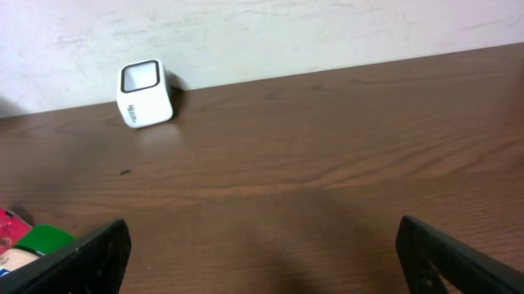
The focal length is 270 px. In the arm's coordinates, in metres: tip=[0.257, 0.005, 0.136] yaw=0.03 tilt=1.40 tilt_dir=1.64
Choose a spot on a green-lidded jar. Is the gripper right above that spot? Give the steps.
Green-lidded jar: pixel (46, 239)
Going straight down, the gripper lands: below the picture
Error right in the picture ≈ -0.190 m
Error up in the picture ≈ 0.073 m
Picture right, in the arm's axes = (cos(yaw), sin(yaw)) = (cos(0.03), sin(0.03)) = (1.000, 0.030)
Picture up, in the arm's axes = (-sin(yaw), cos(yaw)) = (-0.030, 1.000)
Move = error right × picture right + error up × picture up = -0.190 × (1.000, 0.030) + 0.073 × (-0.030, 1.000) = (-0.192, 0.067) m
Target = tip + move = (0.257, 0.005) + (-0.192, 0.067) = (0.065, 0.072) m
Length of the move = √((-0.192)² + 0.067²) = 0.203 m
Lined up (within 0.02 m)? 0.203 ≥ 0.02, so no
